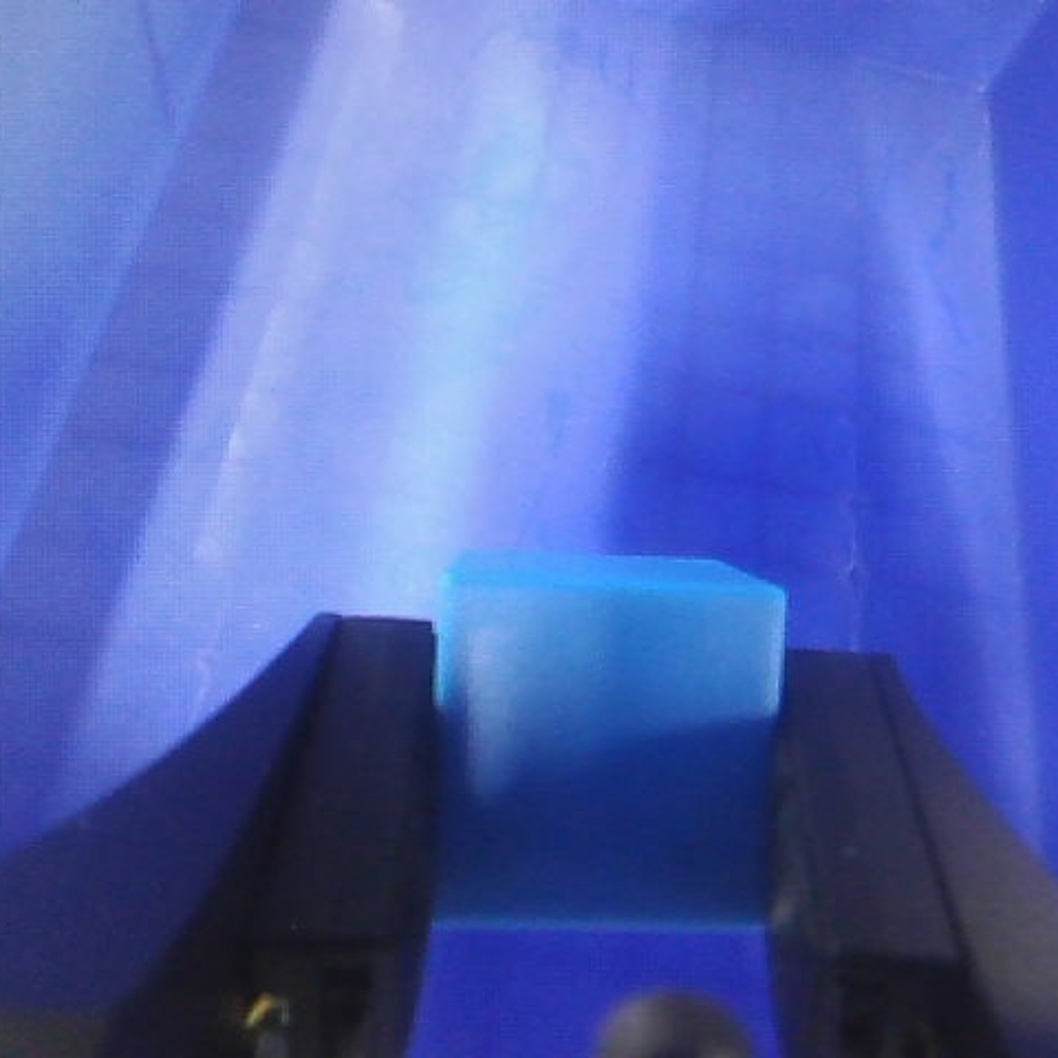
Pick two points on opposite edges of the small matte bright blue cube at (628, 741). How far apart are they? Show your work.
Actual size ~ 2.9 cm
Edge pixels: (444, 736), (768, 745)
Apparent size = sqrt((768 - 444)**2 + (745 - 736)**2) = 324 px
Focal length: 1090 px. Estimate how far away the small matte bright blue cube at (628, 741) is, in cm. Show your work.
Distance = focal length * actual size / apparent size = 1090 * 2.9 / 324 = 9.8 cm
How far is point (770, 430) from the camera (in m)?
0.370
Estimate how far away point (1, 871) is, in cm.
6.7
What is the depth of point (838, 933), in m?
0.071
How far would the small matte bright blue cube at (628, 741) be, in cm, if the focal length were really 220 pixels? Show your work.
Distance = focal length * actual size / apparent size = 220 * 2.9 / 324 = 2.0 cm
